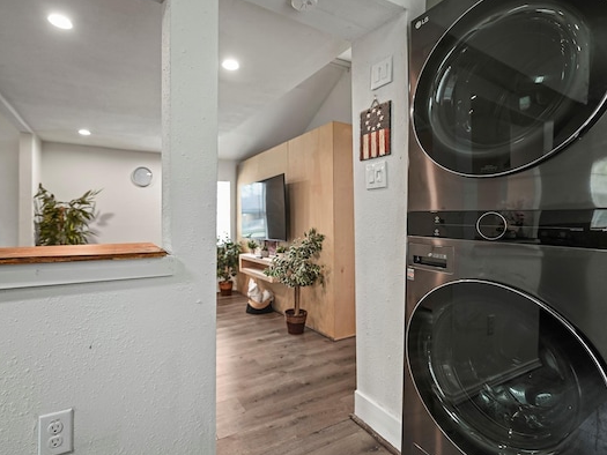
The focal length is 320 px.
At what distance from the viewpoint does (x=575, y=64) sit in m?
0.87

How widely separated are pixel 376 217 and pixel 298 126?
3.01 meters

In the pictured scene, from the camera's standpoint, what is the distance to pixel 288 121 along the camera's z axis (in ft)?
13.7

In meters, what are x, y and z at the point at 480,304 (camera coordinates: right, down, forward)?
(0.57, 0.25, 1.08)

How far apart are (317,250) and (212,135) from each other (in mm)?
2220

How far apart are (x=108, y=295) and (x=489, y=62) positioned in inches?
55.6

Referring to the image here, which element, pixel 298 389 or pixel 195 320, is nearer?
pixel 195 320

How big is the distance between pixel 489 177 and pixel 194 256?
101cm

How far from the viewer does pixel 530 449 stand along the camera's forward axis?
97cm

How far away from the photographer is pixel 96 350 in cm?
95

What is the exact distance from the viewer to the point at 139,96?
106 inches

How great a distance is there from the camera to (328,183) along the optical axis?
10.2ft

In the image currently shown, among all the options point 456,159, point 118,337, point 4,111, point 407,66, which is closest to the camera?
point 118,337

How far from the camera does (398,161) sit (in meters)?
1.51

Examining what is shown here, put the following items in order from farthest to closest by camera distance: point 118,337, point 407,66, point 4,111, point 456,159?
point 4,111 > point 407,66 > point 456,159 > point 118,337

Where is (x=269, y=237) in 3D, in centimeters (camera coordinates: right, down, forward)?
(-43, 12, 397)

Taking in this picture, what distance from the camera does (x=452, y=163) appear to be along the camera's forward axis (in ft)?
3.84

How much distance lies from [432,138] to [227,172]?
14.3ft

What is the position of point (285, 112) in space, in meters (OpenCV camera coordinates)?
(-0.25, -1.45, 3.99)

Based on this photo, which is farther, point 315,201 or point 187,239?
point 315,201

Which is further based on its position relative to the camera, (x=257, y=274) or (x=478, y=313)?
(x=257, y=274)

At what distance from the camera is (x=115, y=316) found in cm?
98

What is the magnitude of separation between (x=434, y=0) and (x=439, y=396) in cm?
171
